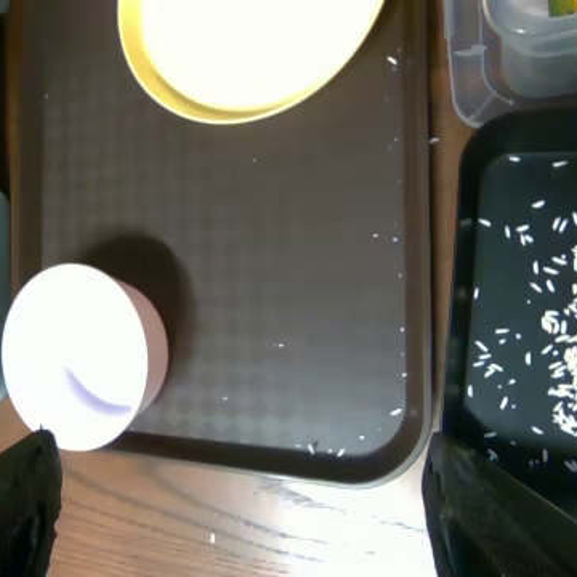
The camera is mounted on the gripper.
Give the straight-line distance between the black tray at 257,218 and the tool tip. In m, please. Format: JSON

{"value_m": 0.25}

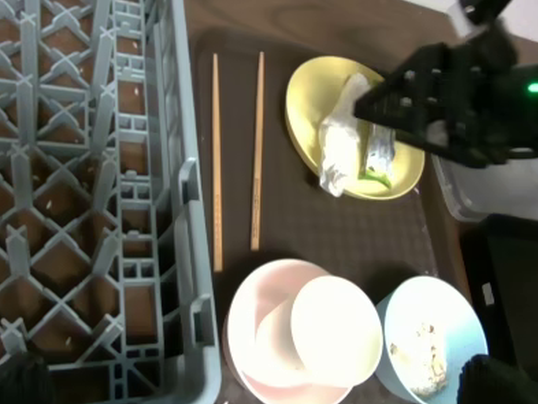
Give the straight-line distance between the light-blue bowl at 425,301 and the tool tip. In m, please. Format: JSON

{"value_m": 0.39}

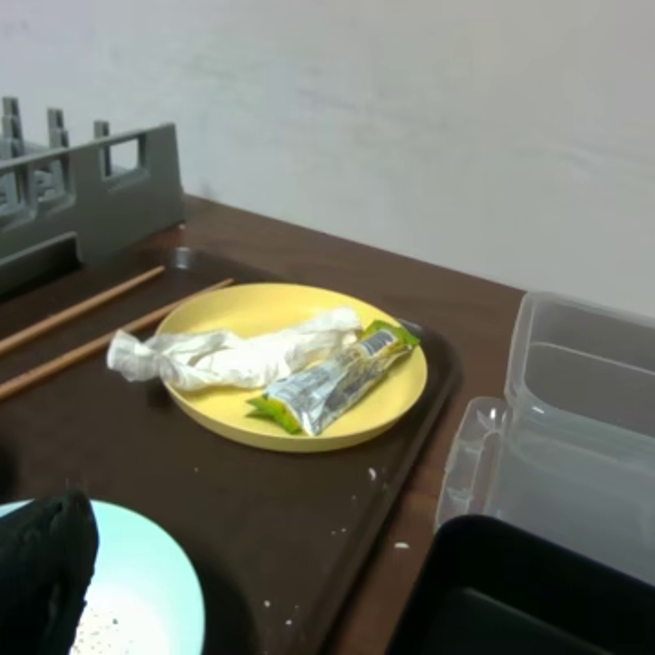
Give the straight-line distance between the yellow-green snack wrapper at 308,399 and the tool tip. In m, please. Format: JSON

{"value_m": 0.27}

